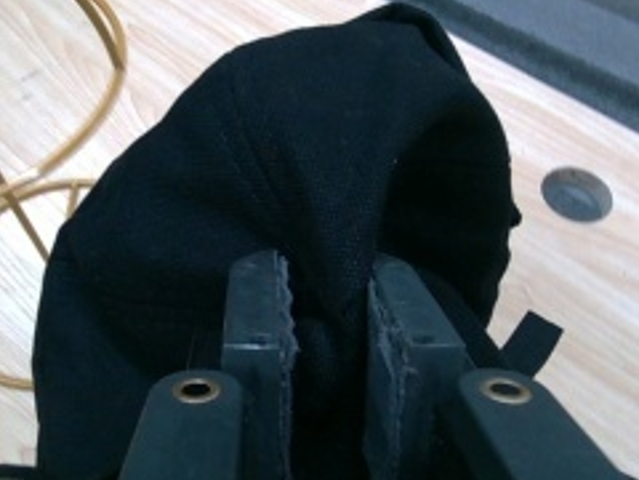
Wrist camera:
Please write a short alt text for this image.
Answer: A robot gripper reaching for a piece of black cloth on a pale wood-grain surface.
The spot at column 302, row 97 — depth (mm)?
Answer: 124 millimetres
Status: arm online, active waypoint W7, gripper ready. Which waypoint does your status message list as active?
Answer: The active waypoint is W7.
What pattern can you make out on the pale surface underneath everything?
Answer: It has a light wood-grain pattern.
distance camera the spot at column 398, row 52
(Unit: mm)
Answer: 144 millimetres
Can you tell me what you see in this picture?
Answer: My two dark gripper jaws are positioned around part of a black fabric item resting on a light wood-look surface, with tan cable loops at the left and a grey textile-like strip at the top right.
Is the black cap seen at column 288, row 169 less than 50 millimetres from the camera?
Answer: no
